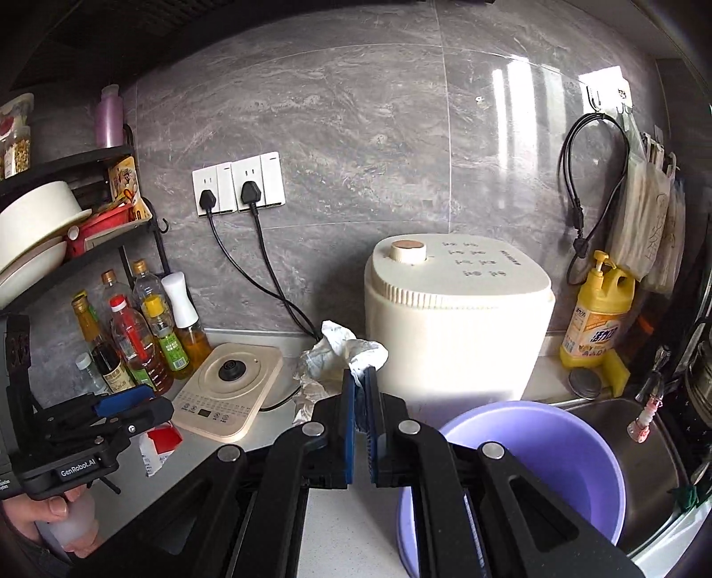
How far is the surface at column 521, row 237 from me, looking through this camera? The depth is 38.8 cm.
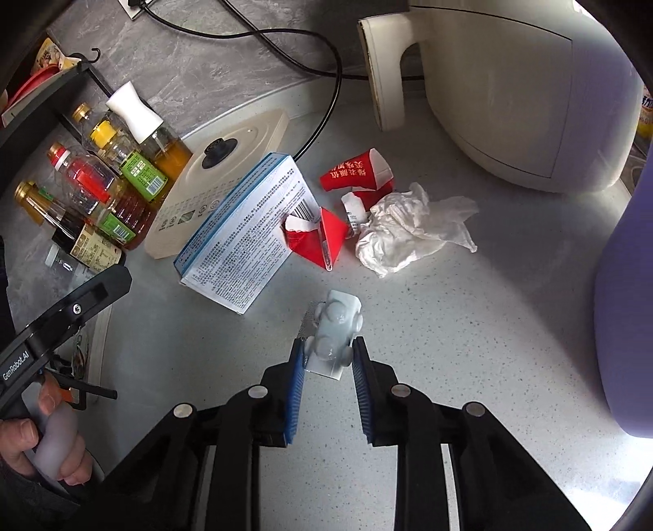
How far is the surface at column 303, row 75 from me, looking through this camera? The depth is 25.8 cm.
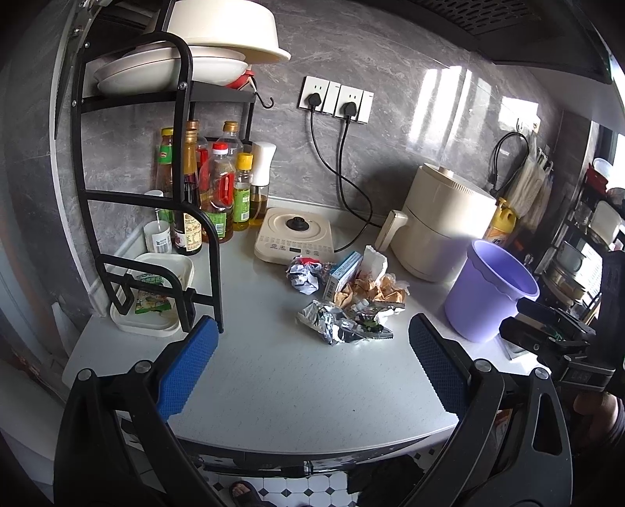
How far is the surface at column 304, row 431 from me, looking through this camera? The depth is 23.3 cm.
